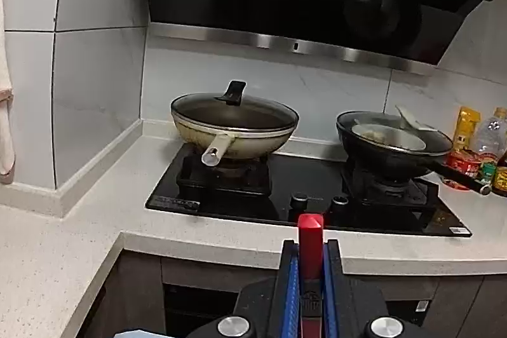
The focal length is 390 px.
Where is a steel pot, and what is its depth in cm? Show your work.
Position in the image: (233, 124)
Edge pixels: (227, 89), (248, 159)
Size in pixels = √((248 − 227)² + (159 − 89)²) = 73 px
True size ≈ 17.2 cm
Distance from the camera = focal length × true size / size in pixels = 390 × 17.2 / 73 = 91.9 cm
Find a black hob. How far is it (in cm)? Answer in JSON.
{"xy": [276, 187], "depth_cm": 97.5}
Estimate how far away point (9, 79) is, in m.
0.546
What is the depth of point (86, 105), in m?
0.749
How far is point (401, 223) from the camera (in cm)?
88.5
